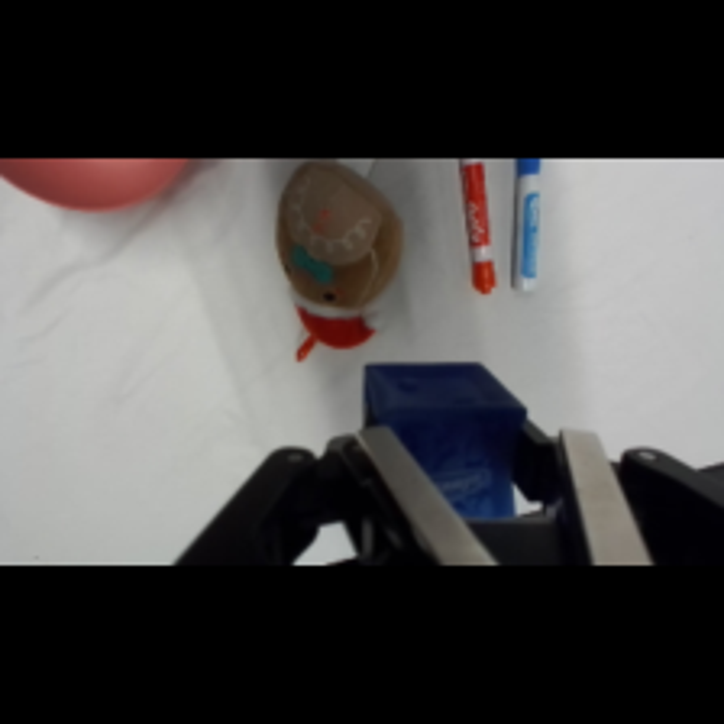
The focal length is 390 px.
### Please report the distance between the lens and the blue cube at (441, 434). (in centimeters) Round it. Reply in plain English.
I'd say 13 centimetres.

### Depth to the bowl at (95, 179), please. (in centimeters) Round it. Reply in plain English.
30 centimetres.

### I'd like to know the distance between pixel (108, 389) and the bowl at (95, 179). (in centimeters) Round it. Reply in plain English.
Estimated: 18 centimetres.

### How much distance separates the camera from pixel (379, 237)? (in centimeters) Round it. Reply in plain English.
Pixel (379, 237) sits about 27 centimetres away.

